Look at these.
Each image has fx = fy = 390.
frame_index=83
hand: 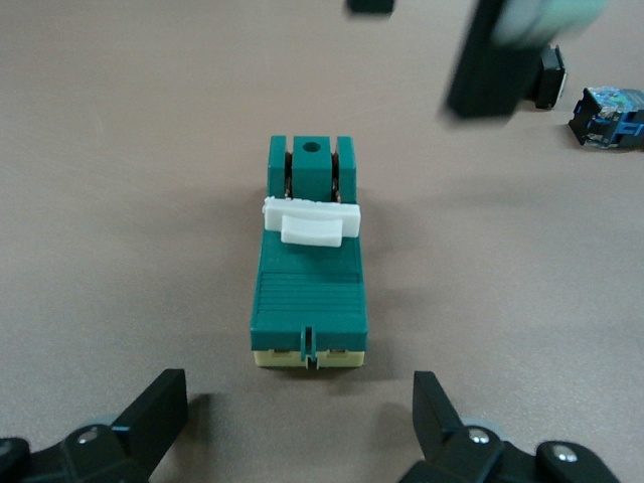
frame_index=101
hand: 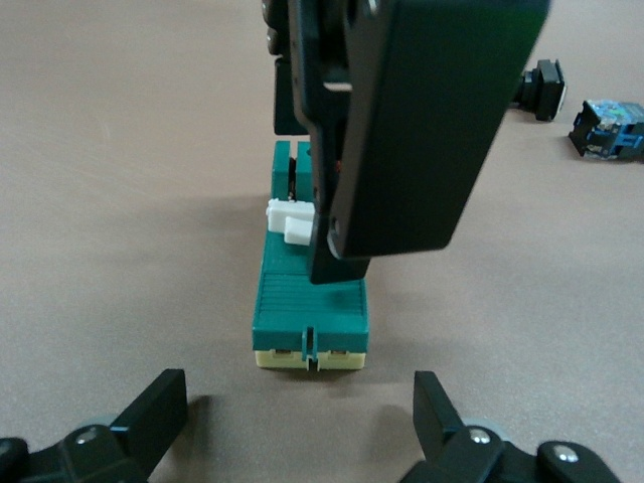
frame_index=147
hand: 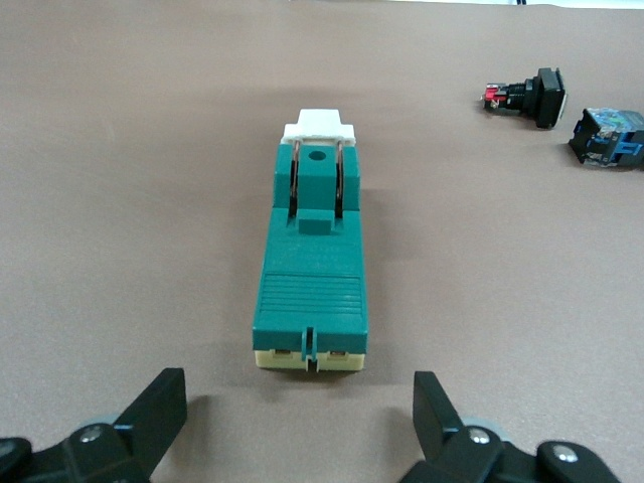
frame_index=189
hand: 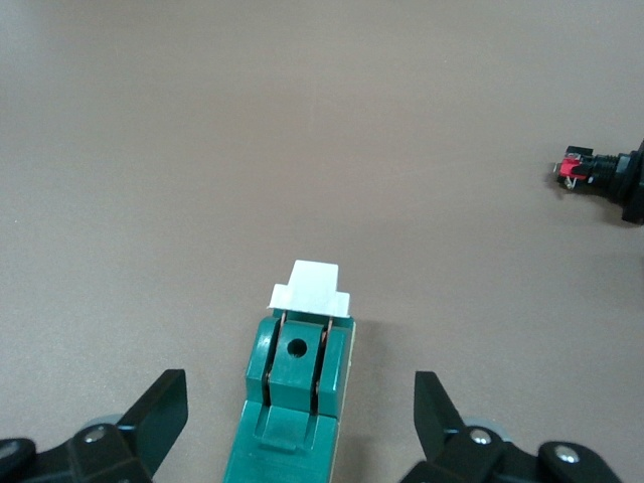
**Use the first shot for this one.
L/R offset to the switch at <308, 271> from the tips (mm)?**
Estimate: 4 mm right.

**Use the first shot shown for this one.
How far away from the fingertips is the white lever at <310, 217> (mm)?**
74 mm, roughly.

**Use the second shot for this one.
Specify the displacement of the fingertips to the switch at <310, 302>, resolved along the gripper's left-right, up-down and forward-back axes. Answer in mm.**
5 mm right, 42 mm up and 11 mm back, relative to the hand.

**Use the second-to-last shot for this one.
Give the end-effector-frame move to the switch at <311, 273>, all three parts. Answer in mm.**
5 mm right, 51 mm up and 1 mm forward, relative to the hand.

